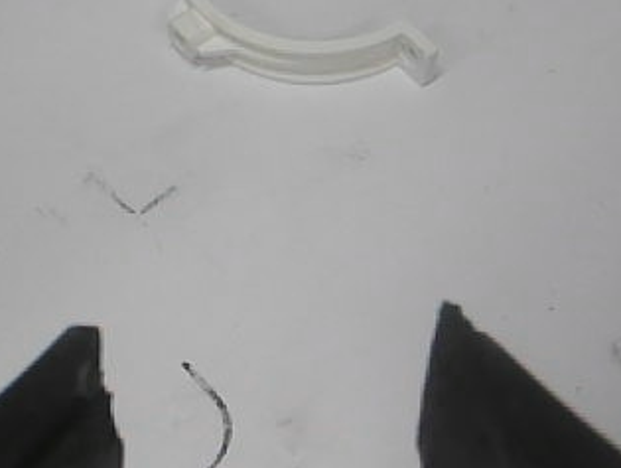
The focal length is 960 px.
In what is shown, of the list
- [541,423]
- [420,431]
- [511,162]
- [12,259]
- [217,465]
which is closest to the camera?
[541,423]

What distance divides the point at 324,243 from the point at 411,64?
0.085 metres

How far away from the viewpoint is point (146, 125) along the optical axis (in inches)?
14.83

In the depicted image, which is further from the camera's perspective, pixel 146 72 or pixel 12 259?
pixel 146 72

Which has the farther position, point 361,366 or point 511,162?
point 511,162

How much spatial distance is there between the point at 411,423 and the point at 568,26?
18.5 centimetres

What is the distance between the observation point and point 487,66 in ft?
1.289

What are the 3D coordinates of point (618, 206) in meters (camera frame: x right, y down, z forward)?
(0.114, -0.010, 0.363)

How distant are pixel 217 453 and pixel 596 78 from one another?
0.691 feet

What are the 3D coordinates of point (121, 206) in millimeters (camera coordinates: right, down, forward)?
(-71, -10, 359)

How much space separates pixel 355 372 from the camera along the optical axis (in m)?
0.330

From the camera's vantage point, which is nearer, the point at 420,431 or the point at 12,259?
the point at 420,431

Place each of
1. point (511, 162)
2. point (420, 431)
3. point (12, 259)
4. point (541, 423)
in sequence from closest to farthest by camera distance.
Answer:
point (541, 423) < point (420, 431) < point (12, 259) < point (511, 162)

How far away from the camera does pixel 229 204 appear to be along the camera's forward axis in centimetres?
36.1

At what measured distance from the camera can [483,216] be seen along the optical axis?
0.360m

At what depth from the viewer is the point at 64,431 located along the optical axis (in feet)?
0.315

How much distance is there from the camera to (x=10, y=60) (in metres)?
0.391

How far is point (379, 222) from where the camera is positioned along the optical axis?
358 millimetres

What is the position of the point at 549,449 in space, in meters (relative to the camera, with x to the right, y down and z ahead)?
(0.022, 0.020, 0.091)

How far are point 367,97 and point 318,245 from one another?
2.74 inches

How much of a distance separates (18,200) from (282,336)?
0.113 metres

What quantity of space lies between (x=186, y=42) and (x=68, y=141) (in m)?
0.061

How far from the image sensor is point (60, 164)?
0.367m
